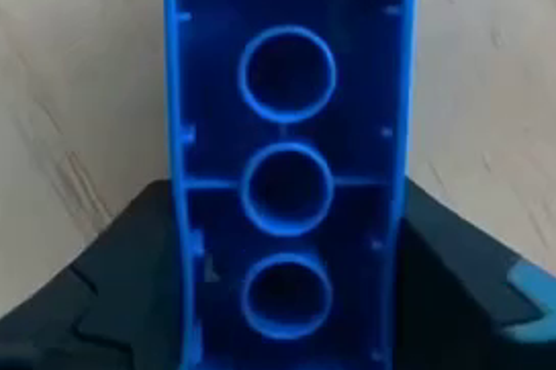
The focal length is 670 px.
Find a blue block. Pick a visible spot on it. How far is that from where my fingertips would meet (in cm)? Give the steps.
Where the fingertips would meet: at (273, 209), depth ≈ 10.9 cm
Blue block: at (289, 21), depth ≈ 8.5 cm
Forward = object depth - fingertip depth = 8.5 - 10.9 = -2.4 cm
Right of the fingertips ≈ 0.0 cm
Down from the fingertips ≈ -2.8 cm
Distance = √(forward² + right² + down²) = √((-2.4)² + 0.0² + (-2.8)²) = 3.7 cm
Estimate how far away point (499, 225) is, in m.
0.10
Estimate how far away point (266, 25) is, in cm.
8.5
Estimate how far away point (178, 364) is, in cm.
8.6
